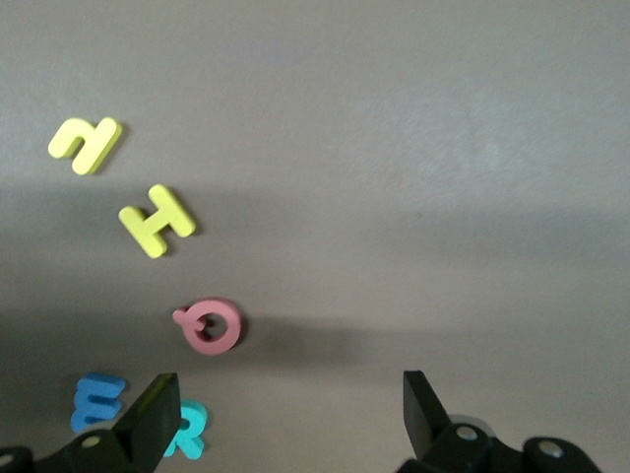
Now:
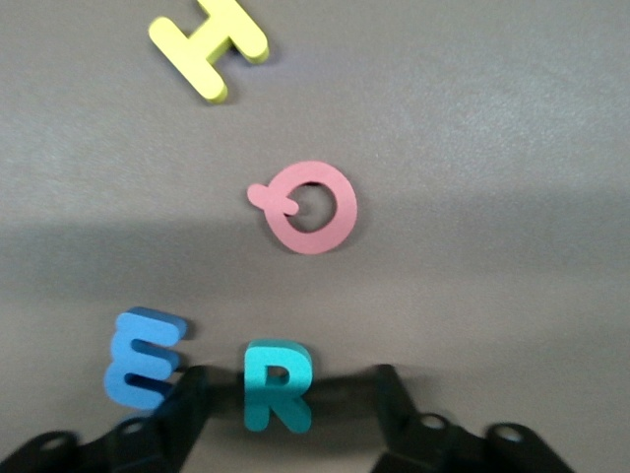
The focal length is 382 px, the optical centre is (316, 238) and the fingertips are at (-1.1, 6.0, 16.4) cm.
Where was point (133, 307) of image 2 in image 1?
[88, 374]
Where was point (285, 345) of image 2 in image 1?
[189, 405]
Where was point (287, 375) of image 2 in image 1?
[188, 424]
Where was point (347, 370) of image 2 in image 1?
[230, 423]
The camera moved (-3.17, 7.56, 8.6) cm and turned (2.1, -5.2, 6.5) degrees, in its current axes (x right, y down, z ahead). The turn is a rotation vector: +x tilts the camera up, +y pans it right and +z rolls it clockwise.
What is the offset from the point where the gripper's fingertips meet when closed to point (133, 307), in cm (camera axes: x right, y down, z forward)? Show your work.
Match in image 1: (88, 374)
Lens distortion: small
Without the rotation = (88, 374) rotated by (-2.1, 5.2, -6.5) degrees = (146, 406)
Disparity in y = 406 - 307 = 99 px
Pixels from centre = 406 - 238 = 168 px
Depth = (focal length × move down - pixels from centre × move ahead) / disparity = (382 × 7.56 - 168 × 8.6) / 99 = (2887.92 - 1444.8) / 99 = 1443.12 / 99 = 14.6 cm
Right of the camera = (x - centre x) × depth / focal length = (133 - 316) × 14.6 / 382 = -7.0 cm
Down from the camera = (y - centre y) × depth / focal length = (307 - 238) × 14.6 / 382 = 2.6 cm
Offset = (right, down, depth) - fingertips = (-7.0, 2.6, 14.6) - (-1.1, 6.0, 16.4) = (-5.9, -3.4, -1.8) cm
Between the fingers? no
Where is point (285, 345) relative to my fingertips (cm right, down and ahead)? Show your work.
Match in image 1: (189, 405)
Lens distortion: small
Without the rotation = (189, 405) rotated by (-2.1, 5.2, -6.5) degrees = (245, 429)
Disparity in y = 429 - 345 = 84 px
Pixels from centre = 429 - 238 = 191 px
Depth = (focal length × move down - pixels from centre × move ahead) / disparity = (382 × 7.56 - 191 × 8.6) / 84 = (2887.92 - 1642.6) / 84 = 1245.32 / 84 = 14.8 cm
Right of the camera = (x - centre x) × depth / focal length = (285 - 316) × 14.8 / 382 = -1.2 cm
Down from the camera = (y - centre y) × depth / focal length = (345 - 238) × 14.8 / 382 = 4.1 cm
Offset = (right, down, depth) - fingertips = (-1.2, 4.1, 14.8) - (-1.1, 6.0, 16.4) = (-0.1, -1.9, -1.6) cm
Between the fingers? no
